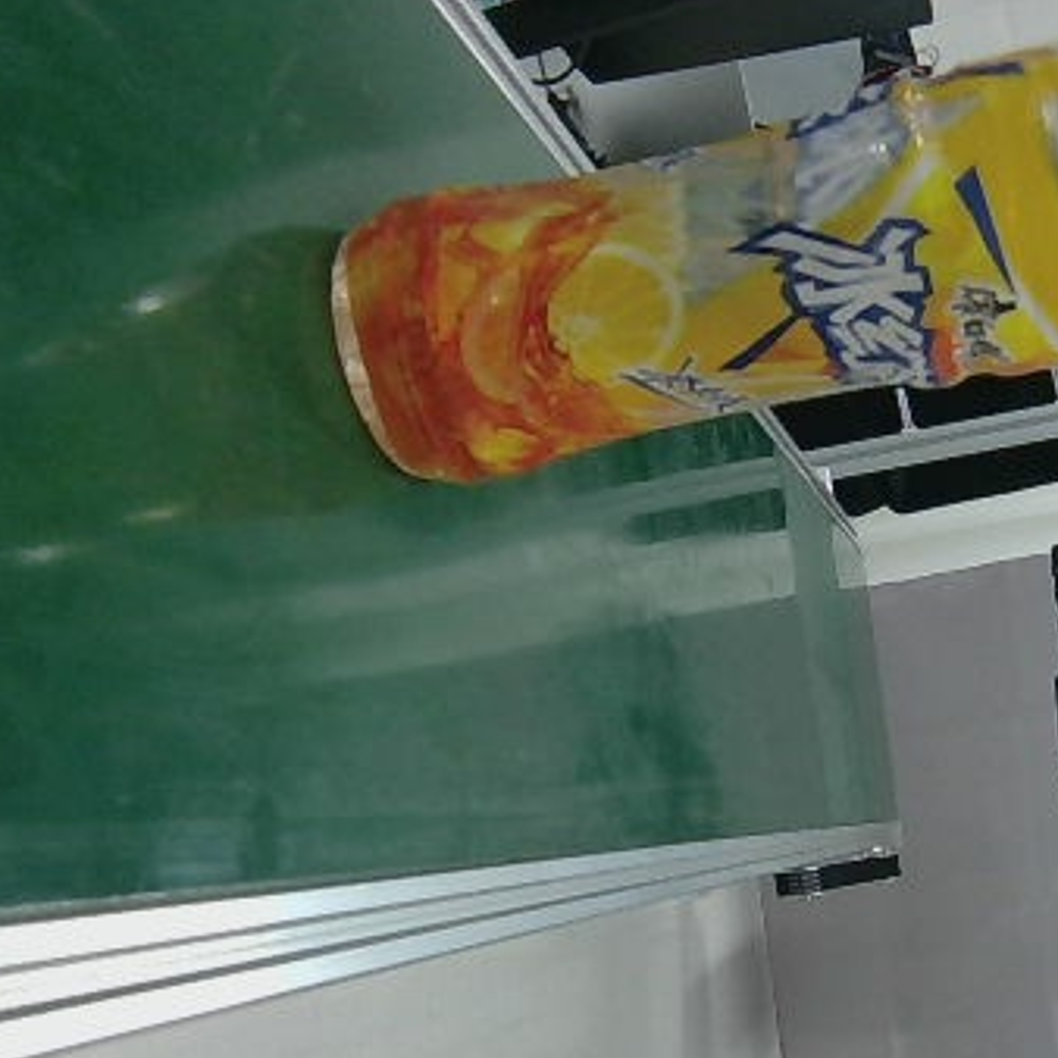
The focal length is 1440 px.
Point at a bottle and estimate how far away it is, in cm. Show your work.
Location: (1018, 214)
Opposite edges: (818, 119), (875, 382)
Size in pixels = sqrt((875 - 818)**2 + (382 - 119)**2) = 269 px
Actual size ~ 5.4 cm
Depth = focal length * actual size / size in pixels = 1440 * 5.4 / 269 = 28.9 cm
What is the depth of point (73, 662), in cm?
21.0
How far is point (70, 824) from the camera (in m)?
0.205
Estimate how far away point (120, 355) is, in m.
0.233
